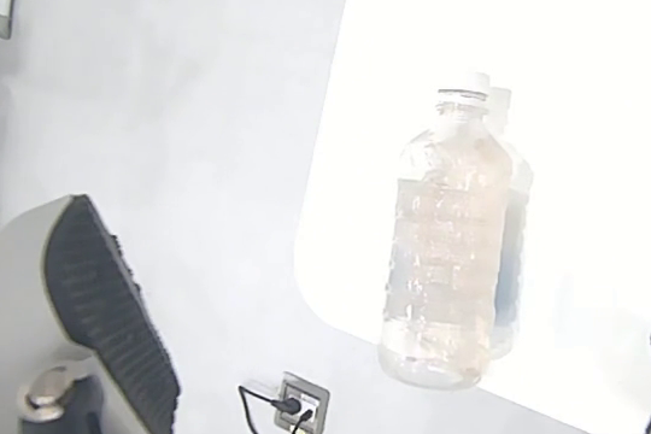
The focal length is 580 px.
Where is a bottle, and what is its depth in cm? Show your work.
Location: (453, 169)
Edges: (431, 386), (466, 74)
Apparent span = sqrt((466 - 431)^2 + (386 - 74)^2) = 314 px
True span ≈ 19.1 cm
Depth = focal length * true span / apparent span = 580 * 19.1 / 314 = 35.3 cm
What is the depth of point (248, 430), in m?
1.226
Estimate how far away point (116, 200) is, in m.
1.363
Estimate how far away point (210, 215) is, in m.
1.249
